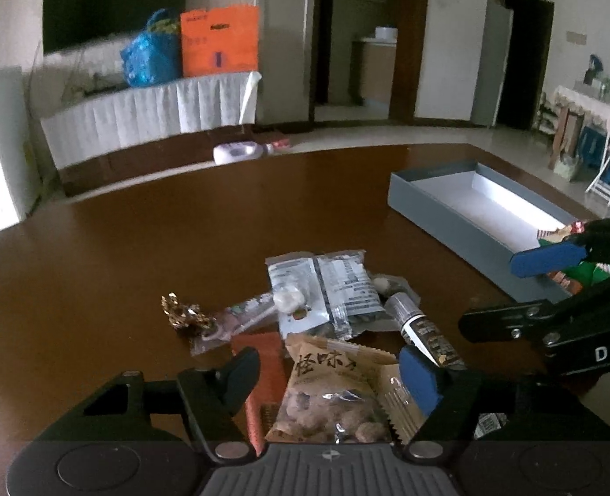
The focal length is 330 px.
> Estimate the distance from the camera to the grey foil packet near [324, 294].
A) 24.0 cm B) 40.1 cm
A)
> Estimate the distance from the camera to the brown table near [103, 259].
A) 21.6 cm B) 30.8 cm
B)
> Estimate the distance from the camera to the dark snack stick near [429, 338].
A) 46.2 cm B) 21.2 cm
B)
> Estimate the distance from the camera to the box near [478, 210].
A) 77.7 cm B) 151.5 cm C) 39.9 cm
C)
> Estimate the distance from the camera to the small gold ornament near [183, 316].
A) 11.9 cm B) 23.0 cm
B)
